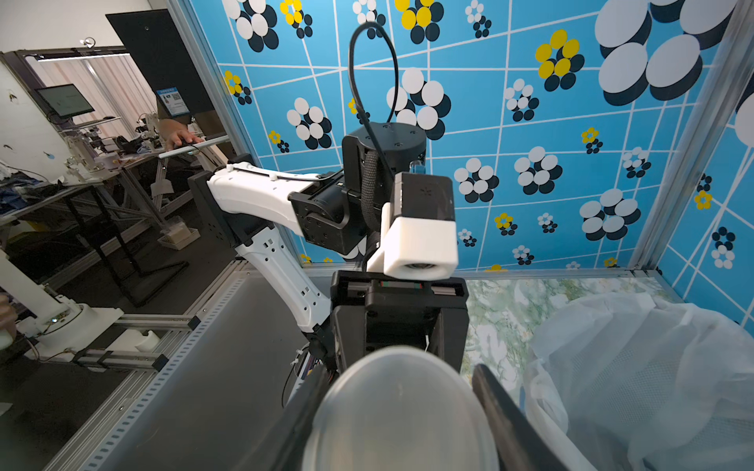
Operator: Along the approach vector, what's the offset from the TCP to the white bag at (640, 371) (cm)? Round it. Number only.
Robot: 16
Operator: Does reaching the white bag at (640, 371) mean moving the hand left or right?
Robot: right
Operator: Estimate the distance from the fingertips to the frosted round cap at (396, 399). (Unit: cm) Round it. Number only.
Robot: 2
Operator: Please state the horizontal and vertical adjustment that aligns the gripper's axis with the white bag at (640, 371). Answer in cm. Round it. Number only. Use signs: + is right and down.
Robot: (31, 21)
